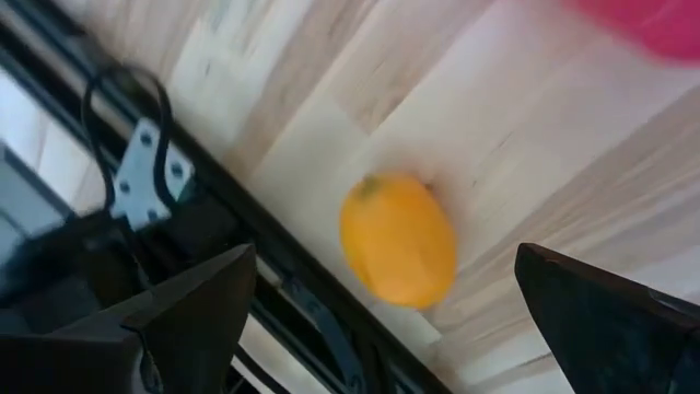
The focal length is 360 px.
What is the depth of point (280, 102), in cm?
23.0
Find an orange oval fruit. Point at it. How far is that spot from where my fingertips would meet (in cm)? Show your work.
Where the fingertips would meet: pixel (386, 262), depth ≈ 11.0 cm
Orange oval fruit: pixel (398, 240), depth ≈ 17.7 cm
Ahead = object depth − fingertip depth = 17.7 − 11.0 = 6.7 cm
Right of the fingertips ≈ 1.2 cm
Down from the fingertips ≈ 0.1 cm
Total distance = √(ahead² + right² + down²) = √(6.7² + 1.2² + 0.1²) = 6.8 cm
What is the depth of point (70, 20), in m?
0.261
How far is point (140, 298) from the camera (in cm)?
7.2
